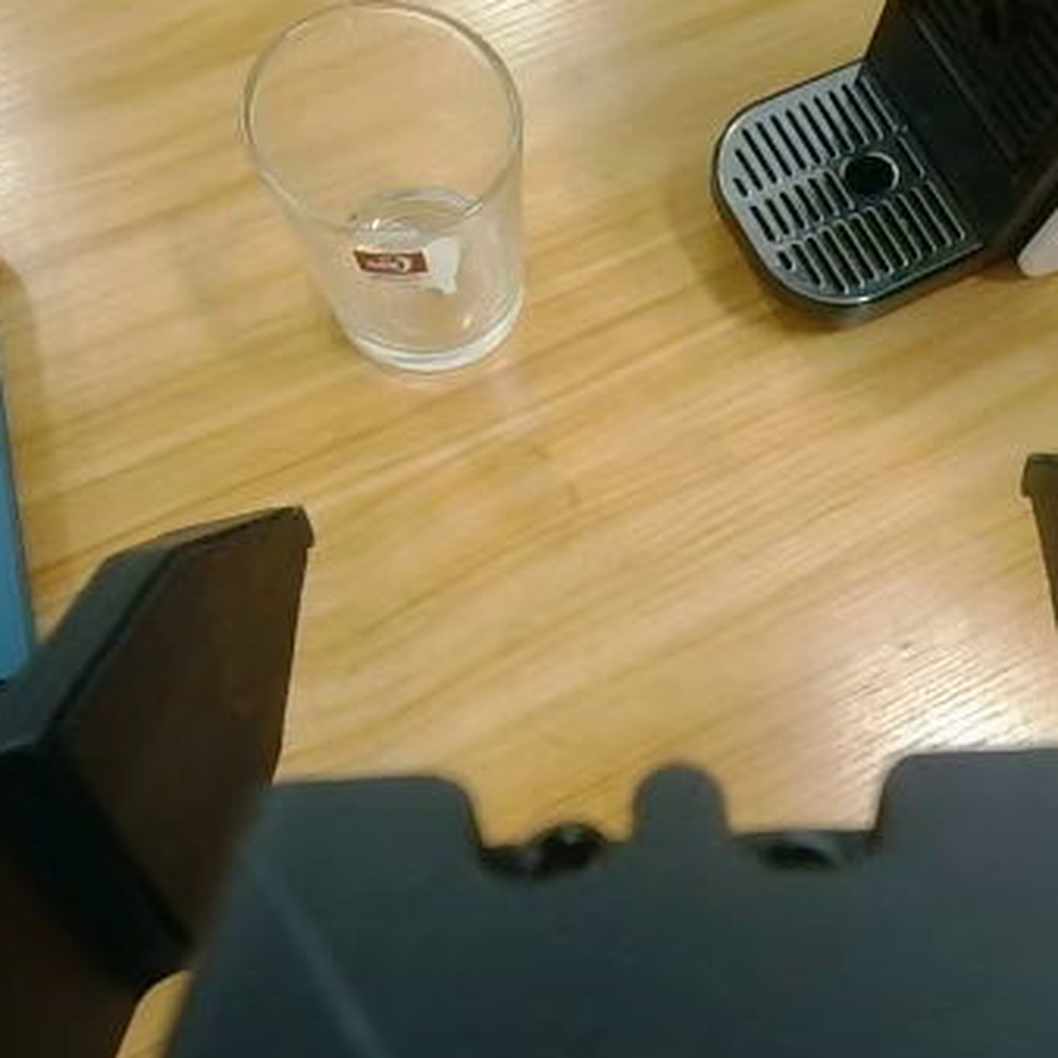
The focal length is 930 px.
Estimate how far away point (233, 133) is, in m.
0.328
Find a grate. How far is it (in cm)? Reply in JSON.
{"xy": [1003, 4], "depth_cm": 26.1}
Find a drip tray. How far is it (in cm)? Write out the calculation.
Pixel: (837, 205)
Edge pixels: (770, 98), (898, 295)
Size in pixels = √((898 − 770)² + (295 − 98)²) = 235 px
True size ≈ 8.4 cm
Distance = focal length × true size ÷ size in pixels = 930 × 8.4 ÷ 235 = 33.2 cm
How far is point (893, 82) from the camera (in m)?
0.321
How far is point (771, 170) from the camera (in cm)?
31.8
